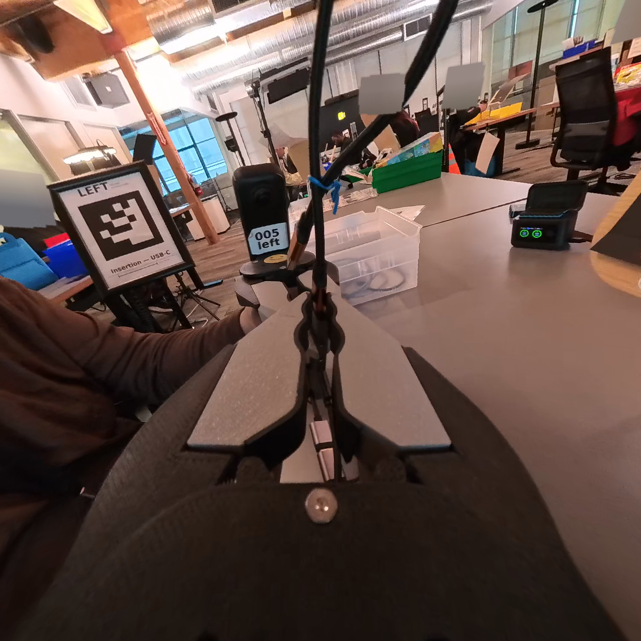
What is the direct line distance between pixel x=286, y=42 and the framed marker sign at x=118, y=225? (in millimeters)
6503 mm
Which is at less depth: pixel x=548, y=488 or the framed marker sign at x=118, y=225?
Pixel x=548, y=488
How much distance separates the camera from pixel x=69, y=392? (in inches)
13.2 in
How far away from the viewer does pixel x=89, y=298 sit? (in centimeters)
143.1 cm
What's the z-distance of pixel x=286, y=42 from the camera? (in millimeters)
4994 mm
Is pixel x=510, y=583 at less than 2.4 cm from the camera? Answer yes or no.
No
